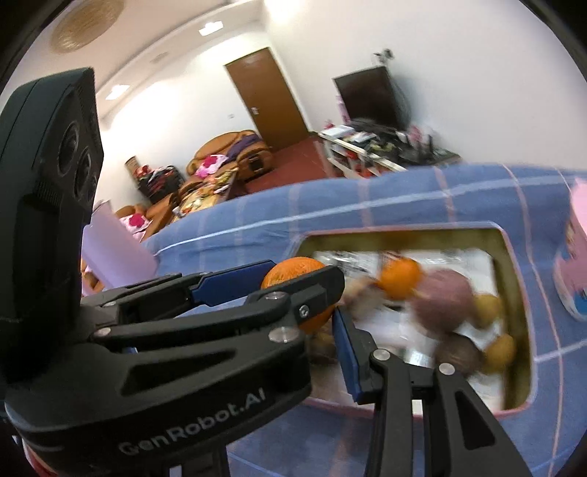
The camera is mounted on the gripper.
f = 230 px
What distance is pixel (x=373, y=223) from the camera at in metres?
Roughly 0.22m.
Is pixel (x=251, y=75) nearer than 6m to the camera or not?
Yes.
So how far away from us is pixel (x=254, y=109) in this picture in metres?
Roughly 3.46m.
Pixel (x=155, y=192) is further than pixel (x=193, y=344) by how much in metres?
Roughly 3.27m.
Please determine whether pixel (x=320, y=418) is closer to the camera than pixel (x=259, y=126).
Yes.
